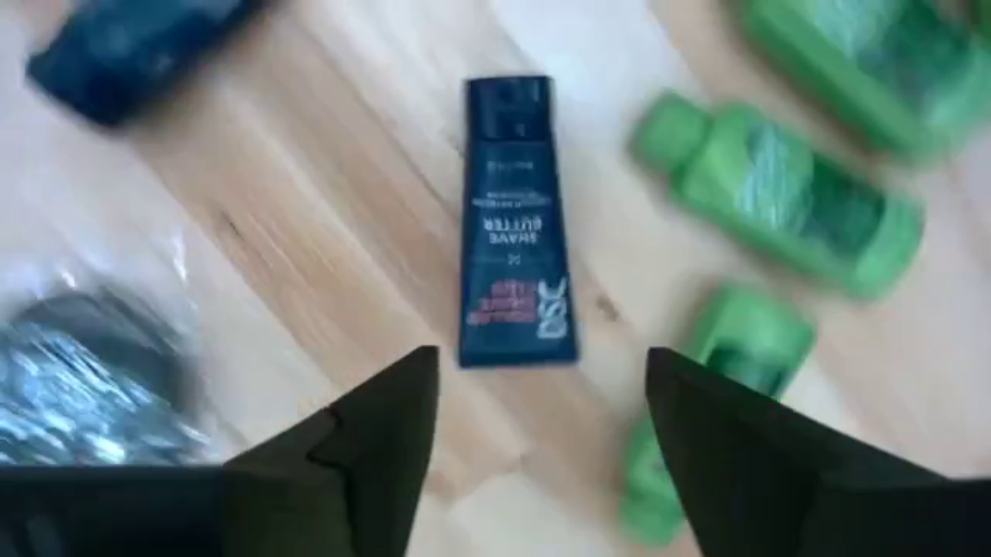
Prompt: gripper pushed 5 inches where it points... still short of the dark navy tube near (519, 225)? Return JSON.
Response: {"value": false}

